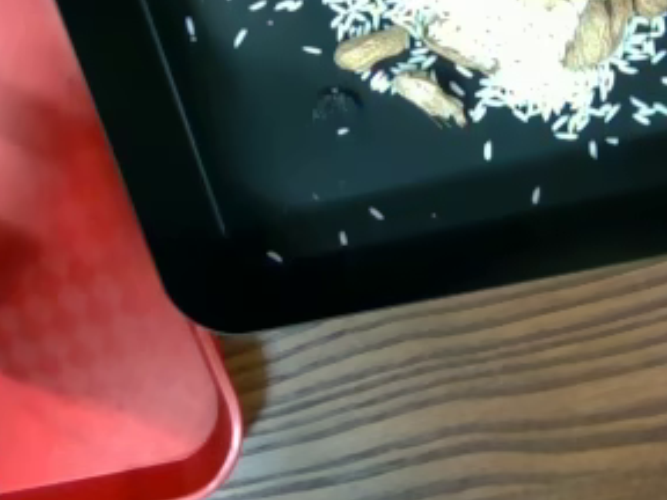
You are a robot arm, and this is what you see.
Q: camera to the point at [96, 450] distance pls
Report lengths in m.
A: I'd say 0.346m.
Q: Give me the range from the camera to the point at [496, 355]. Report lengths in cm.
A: Estimated at 28.8cm.
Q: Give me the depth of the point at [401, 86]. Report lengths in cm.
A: Roughly 25.3cm.
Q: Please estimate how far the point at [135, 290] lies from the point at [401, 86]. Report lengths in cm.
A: Best guess: 13.8cm.
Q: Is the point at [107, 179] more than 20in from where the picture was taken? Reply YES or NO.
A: NO.
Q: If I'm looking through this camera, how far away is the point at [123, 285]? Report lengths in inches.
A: Estimated at 12.2in.
